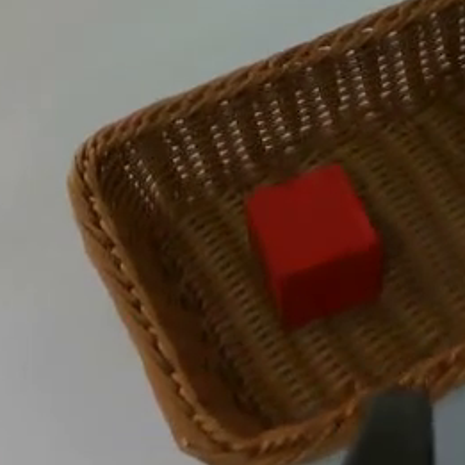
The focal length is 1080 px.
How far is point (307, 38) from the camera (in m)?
0.639
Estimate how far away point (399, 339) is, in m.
0.515
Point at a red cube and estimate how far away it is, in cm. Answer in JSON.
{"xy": [316, 239], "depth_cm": 48.7}
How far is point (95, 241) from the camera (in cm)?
48.4
